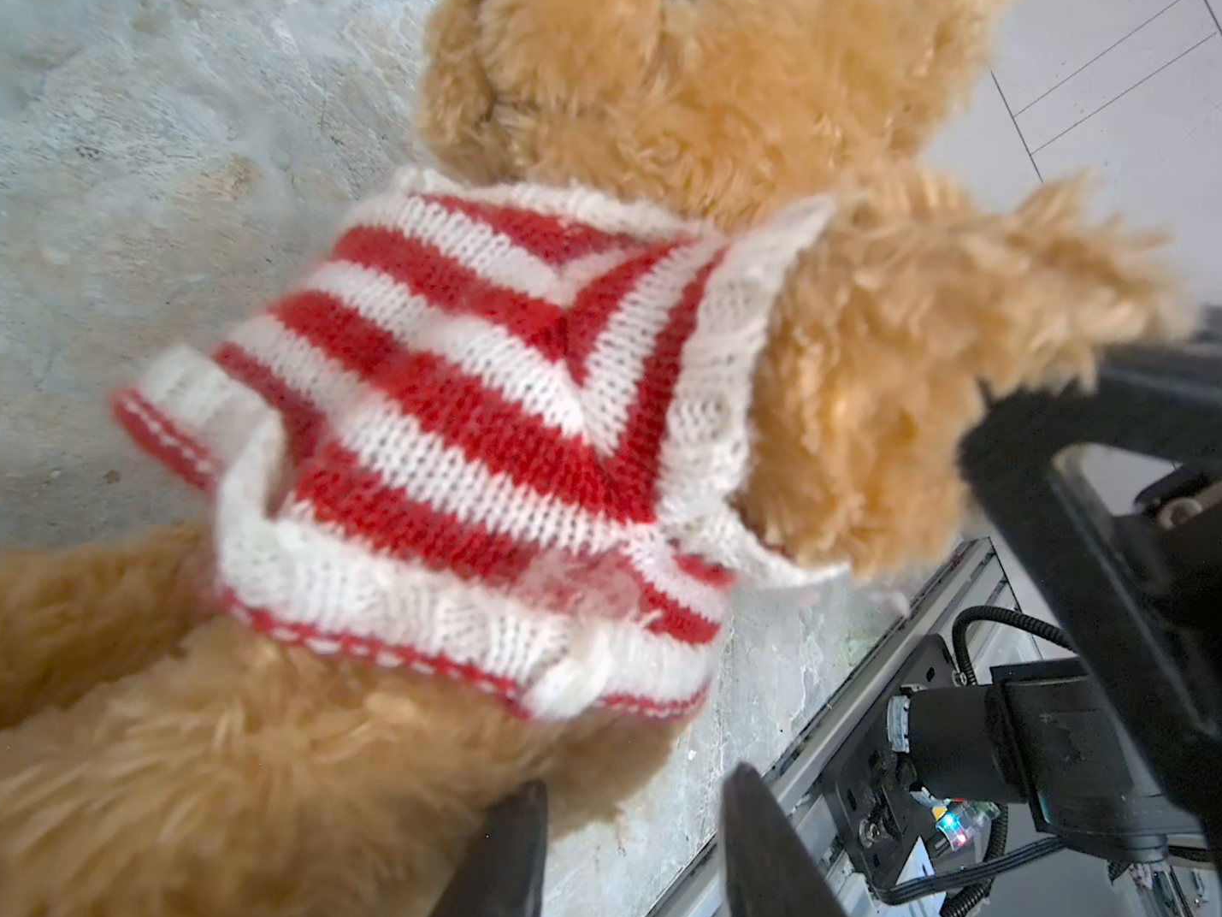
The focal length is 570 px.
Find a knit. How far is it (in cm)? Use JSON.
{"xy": [460, 440], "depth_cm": 7.6}
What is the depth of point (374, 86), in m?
0.283
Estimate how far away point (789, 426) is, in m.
0.065
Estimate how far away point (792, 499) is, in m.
0.068
